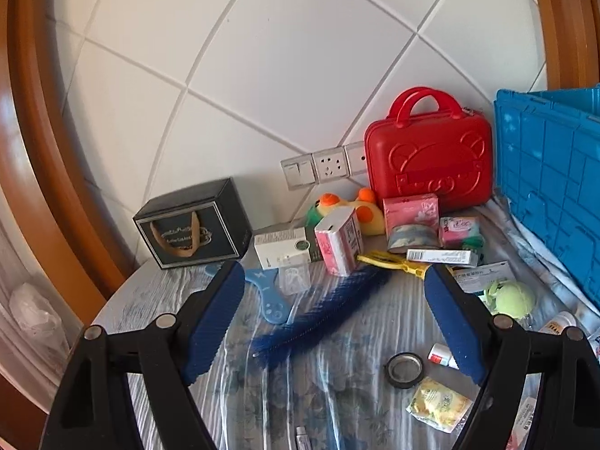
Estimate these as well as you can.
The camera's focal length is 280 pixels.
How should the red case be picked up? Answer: It should be lifted by the handle on its top.
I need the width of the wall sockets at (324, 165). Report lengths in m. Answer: 0.082
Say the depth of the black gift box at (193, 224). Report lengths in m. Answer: 0.601
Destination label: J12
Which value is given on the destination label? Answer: The destination label gives the value J12.
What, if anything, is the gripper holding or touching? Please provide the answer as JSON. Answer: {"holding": null, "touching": null}
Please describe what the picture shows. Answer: The picture shows two dark gripper arms with blue pads in front of a cloth-covered surface bearing assorted boxes, packets, toys and a red case, set against a white tiled wall.
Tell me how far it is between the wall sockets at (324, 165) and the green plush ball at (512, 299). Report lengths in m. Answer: 0.533
